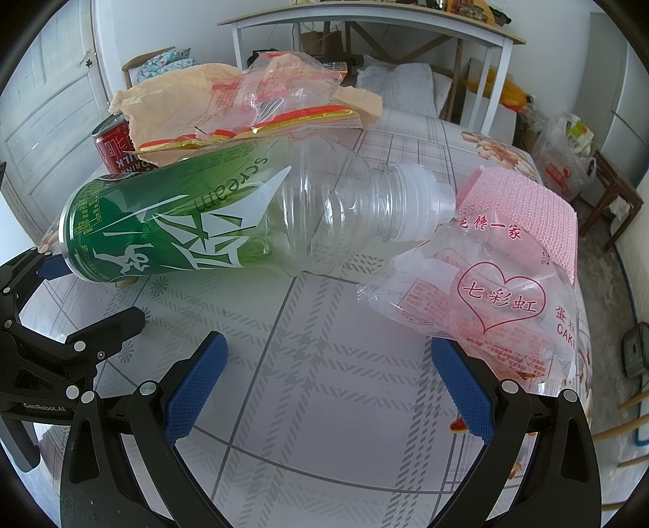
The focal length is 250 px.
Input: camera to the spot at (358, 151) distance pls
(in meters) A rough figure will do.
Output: 0.23
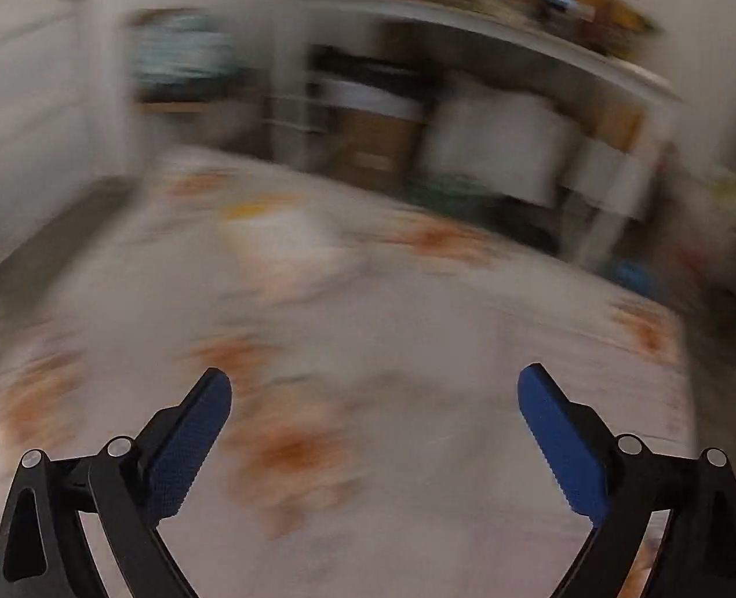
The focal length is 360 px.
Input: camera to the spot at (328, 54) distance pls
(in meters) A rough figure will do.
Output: 1.06
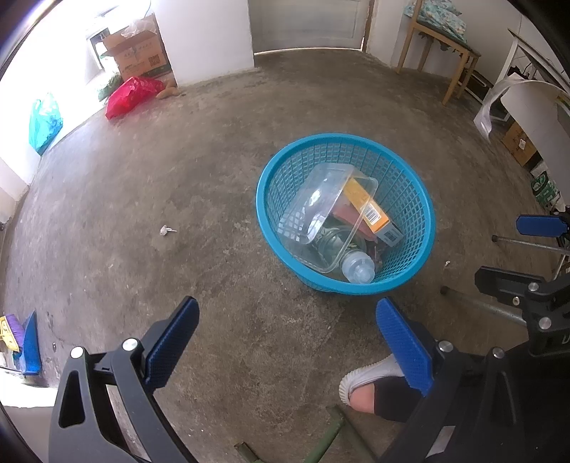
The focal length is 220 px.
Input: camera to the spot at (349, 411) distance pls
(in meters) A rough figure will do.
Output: 0.33
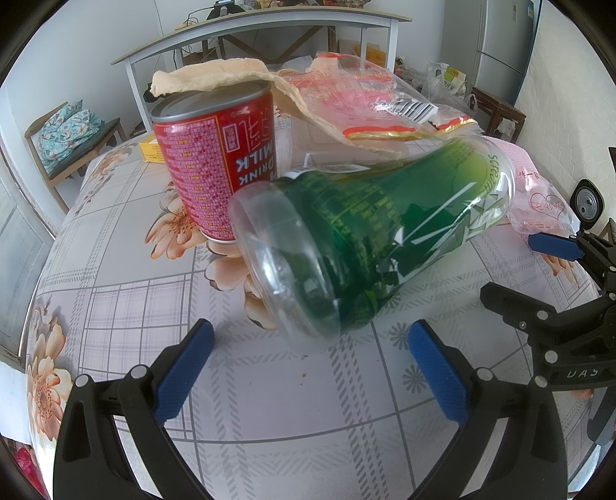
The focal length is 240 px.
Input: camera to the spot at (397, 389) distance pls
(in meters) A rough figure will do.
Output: 0.10
